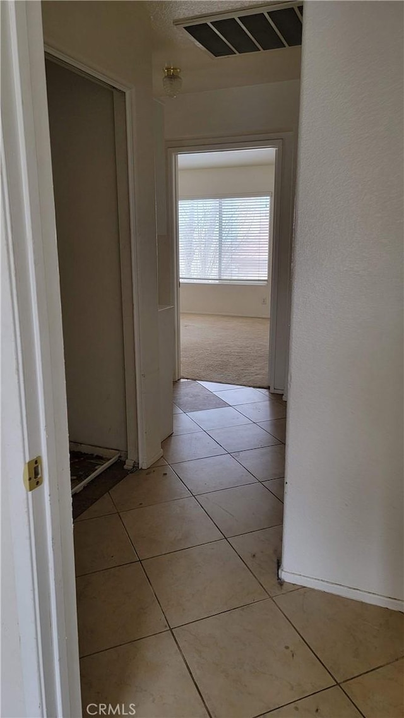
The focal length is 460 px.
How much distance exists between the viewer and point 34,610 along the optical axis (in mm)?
866

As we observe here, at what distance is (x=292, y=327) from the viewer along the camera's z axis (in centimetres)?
162

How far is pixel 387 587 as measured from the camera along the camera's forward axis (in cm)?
166

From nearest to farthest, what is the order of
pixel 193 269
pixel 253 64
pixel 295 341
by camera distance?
pixel 295 341
pixel 253 64
pixel 193 269

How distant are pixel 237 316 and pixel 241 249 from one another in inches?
46.0

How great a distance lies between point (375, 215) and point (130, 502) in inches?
68.9

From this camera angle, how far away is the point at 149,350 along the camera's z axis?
263 cm

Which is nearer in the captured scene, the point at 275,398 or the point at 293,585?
the point at 293,585

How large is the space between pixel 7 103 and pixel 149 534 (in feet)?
5.98

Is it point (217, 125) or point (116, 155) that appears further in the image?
point (217, 125)

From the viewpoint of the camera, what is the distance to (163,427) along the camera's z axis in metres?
3.08

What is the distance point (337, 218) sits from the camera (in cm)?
149

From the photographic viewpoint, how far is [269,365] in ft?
13.6

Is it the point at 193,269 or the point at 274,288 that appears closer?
the point at 274,288

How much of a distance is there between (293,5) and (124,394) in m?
2.23

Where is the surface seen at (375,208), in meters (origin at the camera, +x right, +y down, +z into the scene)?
(0.55, -0.47, 1.44)

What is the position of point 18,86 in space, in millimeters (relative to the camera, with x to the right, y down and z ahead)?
(-286, -425, 711)

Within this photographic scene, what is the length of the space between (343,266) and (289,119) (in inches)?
98.1

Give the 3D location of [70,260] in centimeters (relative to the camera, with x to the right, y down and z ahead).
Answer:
(-77, -57, 266)

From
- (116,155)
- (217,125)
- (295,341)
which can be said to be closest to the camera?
(295,341)

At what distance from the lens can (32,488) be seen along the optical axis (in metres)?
0.81

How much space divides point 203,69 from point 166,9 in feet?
3.11

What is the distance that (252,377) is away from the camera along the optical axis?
4.56 meters
